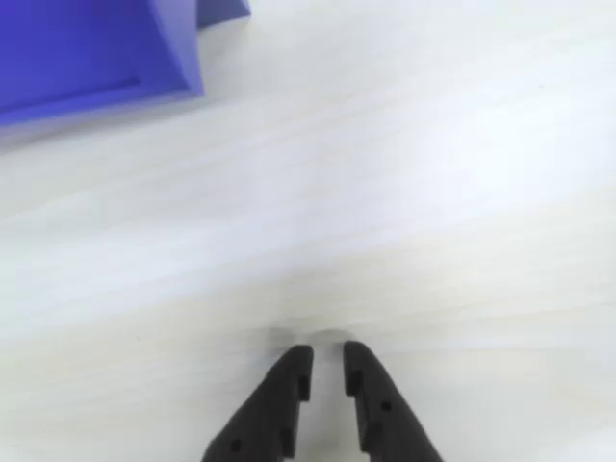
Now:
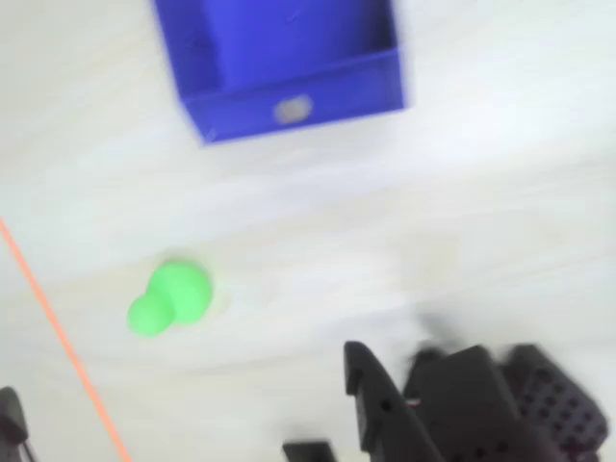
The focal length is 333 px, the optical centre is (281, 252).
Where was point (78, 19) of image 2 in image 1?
out of view
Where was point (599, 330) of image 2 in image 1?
out of view
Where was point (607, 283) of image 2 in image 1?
out of view
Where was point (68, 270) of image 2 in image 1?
out of view
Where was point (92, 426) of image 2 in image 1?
out of view
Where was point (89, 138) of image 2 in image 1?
out of view
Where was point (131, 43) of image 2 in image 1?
out of view
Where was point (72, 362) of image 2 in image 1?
out of view
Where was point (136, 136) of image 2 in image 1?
out of view
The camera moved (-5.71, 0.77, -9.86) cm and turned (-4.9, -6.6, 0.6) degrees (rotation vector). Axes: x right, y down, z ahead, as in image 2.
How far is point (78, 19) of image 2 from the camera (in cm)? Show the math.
In image 1: out of view, so can't triangulate
Depth: about 31.3 cm
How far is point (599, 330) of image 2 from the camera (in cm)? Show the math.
In image 1: out of view, so can't triangulate
Depth: about 25.1 cm
